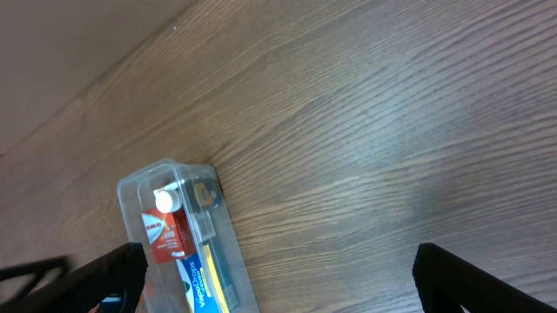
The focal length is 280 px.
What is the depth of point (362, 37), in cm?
37.7
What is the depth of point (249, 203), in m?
0.459
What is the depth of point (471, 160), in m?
0.329
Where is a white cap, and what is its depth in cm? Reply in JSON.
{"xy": [167, 198], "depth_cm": 43.3}
